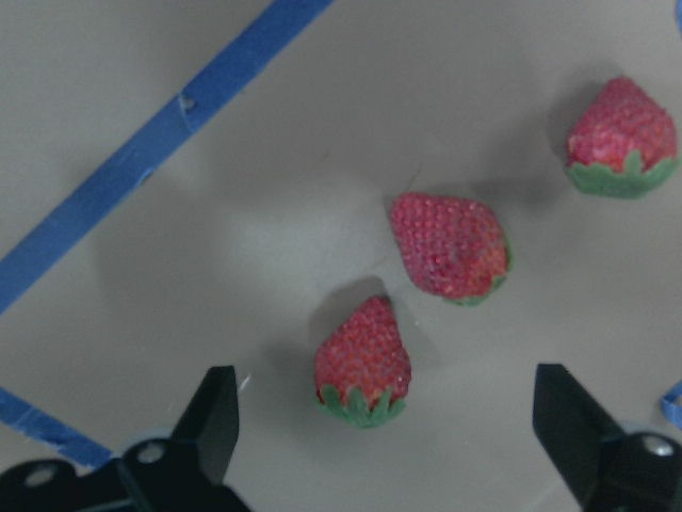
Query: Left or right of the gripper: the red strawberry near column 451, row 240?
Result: Right.
